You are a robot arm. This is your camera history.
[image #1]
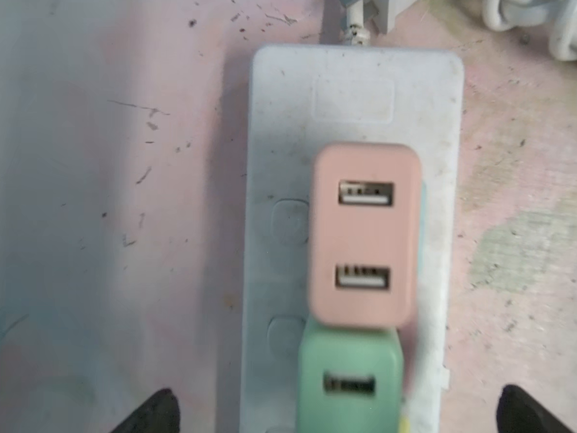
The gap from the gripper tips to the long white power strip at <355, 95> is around 9.0 centimeters.
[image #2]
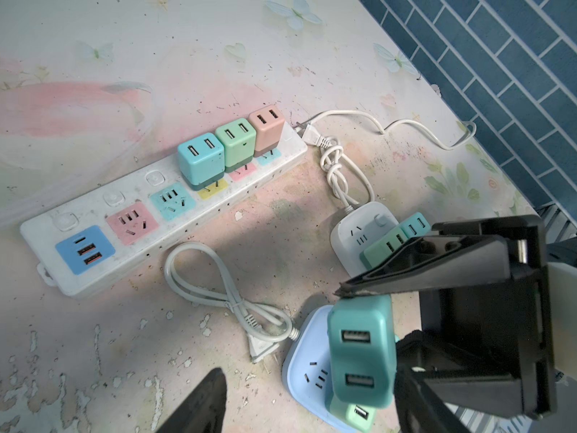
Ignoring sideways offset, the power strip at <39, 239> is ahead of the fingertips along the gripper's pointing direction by 12.6 centimeters.
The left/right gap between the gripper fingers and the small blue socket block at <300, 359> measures 0.9 centimeters left.
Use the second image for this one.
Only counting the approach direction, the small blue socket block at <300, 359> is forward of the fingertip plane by 10.3 centimeters.
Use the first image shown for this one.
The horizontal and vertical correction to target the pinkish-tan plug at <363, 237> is 0.6 centimeters right and 4.7 centimeters up.
